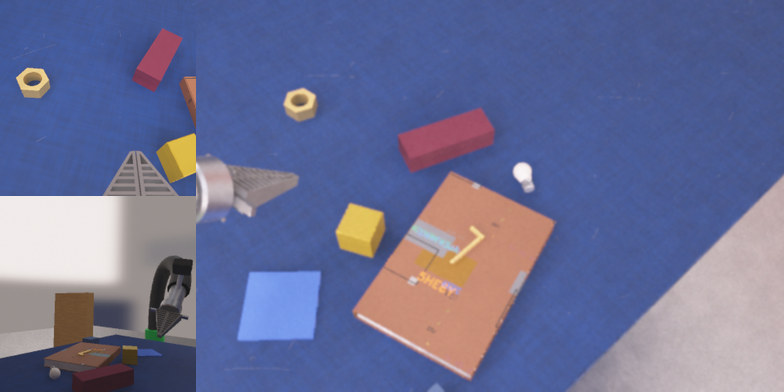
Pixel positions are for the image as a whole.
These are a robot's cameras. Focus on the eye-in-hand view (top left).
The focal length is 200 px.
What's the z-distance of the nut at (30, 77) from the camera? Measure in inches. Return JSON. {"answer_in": 10.4}
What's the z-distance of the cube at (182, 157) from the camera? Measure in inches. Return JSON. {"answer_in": 7.7}
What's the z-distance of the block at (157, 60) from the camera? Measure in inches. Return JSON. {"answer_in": 10.8}
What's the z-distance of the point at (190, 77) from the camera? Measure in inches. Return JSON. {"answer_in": 10.9}
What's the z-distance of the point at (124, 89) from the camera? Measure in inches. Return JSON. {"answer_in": 10.8}
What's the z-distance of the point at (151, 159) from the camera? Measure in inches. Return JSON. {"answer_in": 9.0}
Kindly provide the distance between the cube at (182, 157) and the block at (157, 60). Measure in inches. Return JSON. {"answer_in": 5.4}
